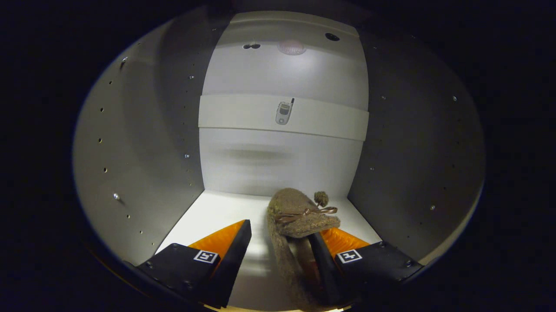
[request] Need to know the nearer one: pixel (329, 94) or pixel (162, 150). Answer in a sentence.
[reply] It's pixel (162, 150).
[request] Need depth of pixel (225, 82) from the camera. In millimetres, please. Tell me briefly.
[reply] Approximately 222 millimeters.
[request] What's the depth to the white cross rail near (243, 115)? In millimetres, please. Answer in a sentence.
[reply] It's about 248 millimeters away.
[request] Give me the range from the camera to pixel (199, 253). In millimetres, please. Tell me briefly.
[reply] Close to 63 millimeters.
